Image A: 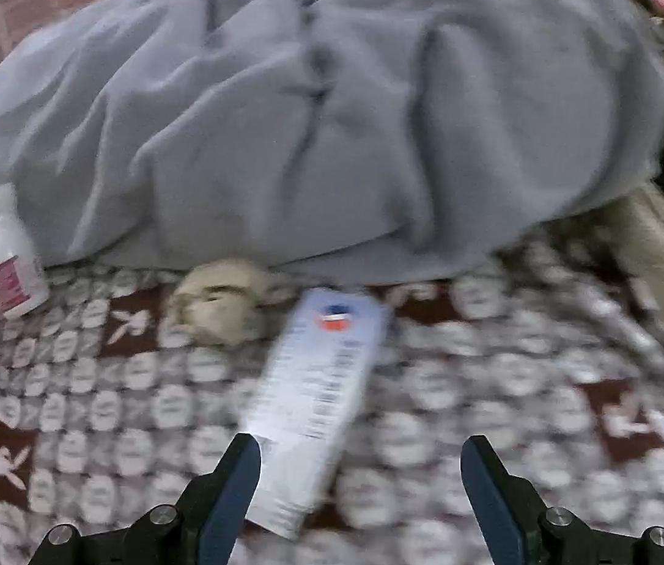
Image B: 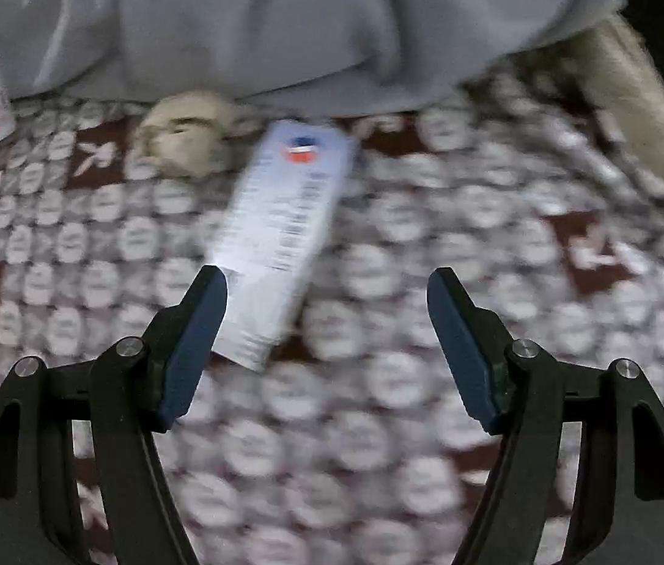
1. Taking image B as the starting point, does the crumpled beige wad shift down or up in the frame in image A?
Down.
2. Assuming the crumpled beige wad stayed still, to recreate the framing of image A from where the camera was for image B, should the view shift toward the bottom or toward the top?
Toward the top.
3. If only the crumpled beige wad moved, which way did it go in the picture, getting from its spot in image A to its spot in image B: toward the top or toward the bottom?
Toward the top.
